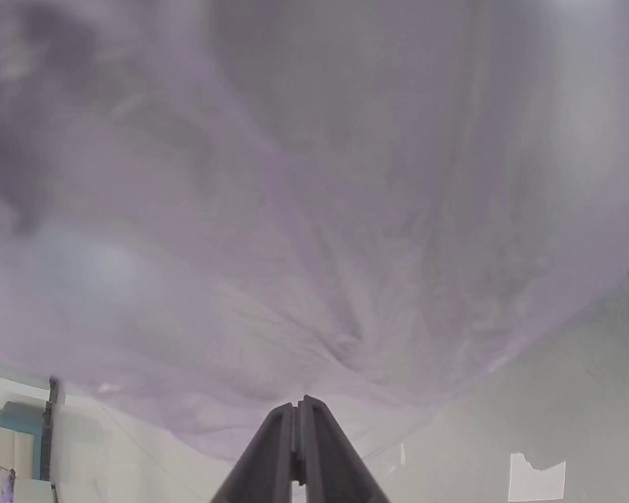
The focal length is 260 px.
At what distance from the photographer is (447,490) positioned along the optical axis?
0.131 m

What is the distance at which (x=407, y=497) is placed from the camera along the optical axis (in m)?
0.144

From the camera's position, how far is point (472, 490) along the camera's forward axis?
0.122 meters

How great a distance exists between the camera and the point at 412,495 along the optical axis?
0.144m

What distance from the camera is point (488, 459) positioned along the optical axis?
127 millimetres
